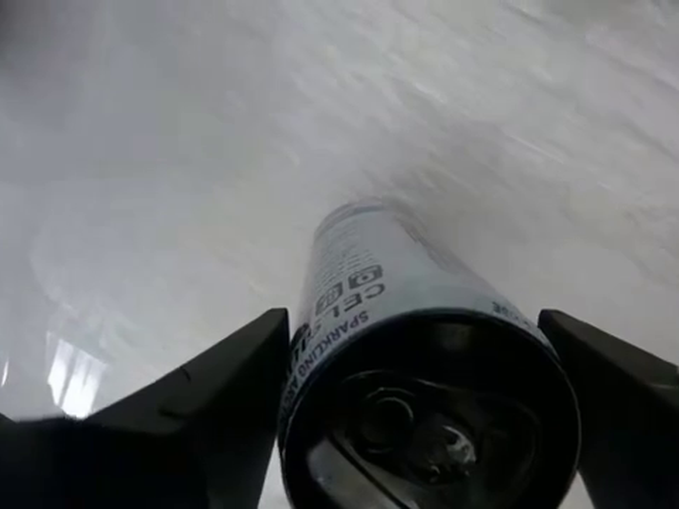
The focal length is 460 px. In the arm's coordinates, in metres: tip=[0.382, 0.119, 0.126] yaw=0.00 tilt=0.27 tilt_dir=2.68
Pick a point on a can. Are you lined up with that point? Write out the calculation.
Can: pixel (430, 422)
Where the gripper would land: (423, 332)
Offset right in the picture ≈ 0.006 m
Offset up in the picture ≈ -0.005 m
Picture right, in the arm's axes = (cos(yaw), sin(yaw)) = (cos(0.00), sin(0.00)) = (1.000, 0.000)
Picture up, in the arm's axes = (-sin(yaw), cos(yaw)) = (0.000, 1.000)
Move = offset right × picture right + offset up × picture up = 0.006 × (1.000, 0.000) + (-0.005) × (0.000, 1.000) = (0.006, -0.005) m
Target = tip + move = (0.382, 0.119) + (0.006, -0.005) = (0.388, 0.114) m
Length of the move = √(0.006² + (-0.005)²) = 0.008 m
Lined up (within 0.02 m)? 0.008 < 0.02, so yes
